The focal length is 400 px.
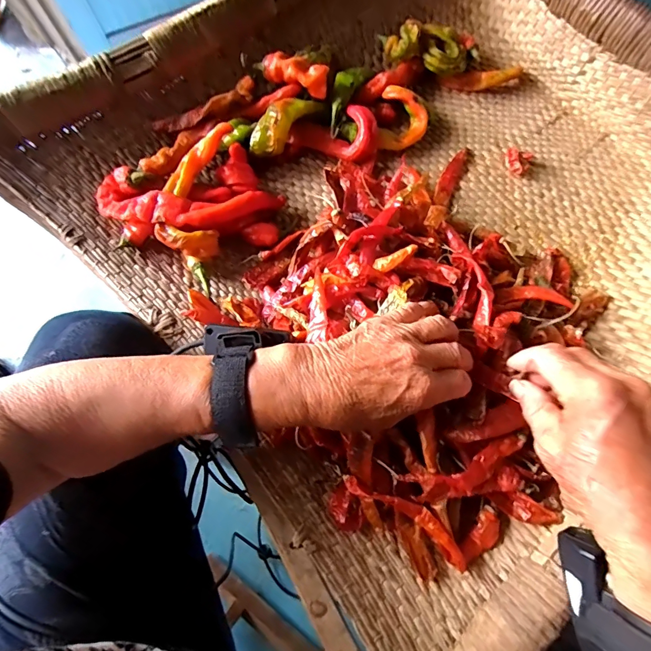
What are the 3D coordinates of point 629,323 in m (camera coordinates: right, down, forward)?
(0.288, -0.002, 0.379)

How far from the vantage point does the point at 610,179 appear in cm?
46.7

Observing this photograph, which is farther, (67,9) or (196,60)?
(67,9)

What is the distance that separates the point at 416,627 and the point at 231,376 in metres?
0.238

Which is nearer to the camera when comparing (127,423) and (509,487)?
(127,423)

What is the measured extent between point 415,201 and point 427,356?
219 millimetres

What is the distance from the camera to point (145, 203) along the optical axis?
15.02 inches

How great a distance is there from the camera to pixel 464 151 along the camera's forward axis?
463 millimetres

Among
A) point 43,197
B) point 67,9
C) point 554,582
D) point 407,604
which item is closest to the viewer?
point 554,582

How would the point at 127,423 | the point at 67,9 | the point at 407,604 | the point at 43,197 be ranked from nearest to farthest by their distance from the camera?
1. the point at 127,423
2. the point at 407,604
3. the point at 43,197
4. the point at 67,9

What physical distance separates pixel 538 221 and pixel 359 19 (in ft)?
1.044

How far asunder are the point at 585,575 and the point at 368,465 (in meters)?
0.149

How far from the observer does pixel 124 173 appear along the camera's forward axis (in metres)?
0.389

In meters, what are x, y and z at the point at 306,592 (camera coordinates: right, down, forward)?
(-0.015, 0.210, 0.314)

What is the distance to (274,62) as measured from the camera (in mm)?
418

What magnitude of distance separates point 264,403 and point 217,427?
3.5cm

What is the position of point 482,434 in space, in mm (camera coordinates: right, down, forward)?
(118, 82, 301)

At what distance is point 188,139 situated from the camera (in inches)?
16.18

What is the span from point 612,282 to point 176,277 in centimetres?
44.7

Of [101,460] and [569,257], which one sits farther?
[569,257]

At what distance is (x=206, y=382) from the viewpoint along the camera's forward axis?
0.255 metres

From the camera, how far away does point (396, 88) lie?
451mm

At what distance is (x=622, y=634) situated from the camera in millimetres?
200
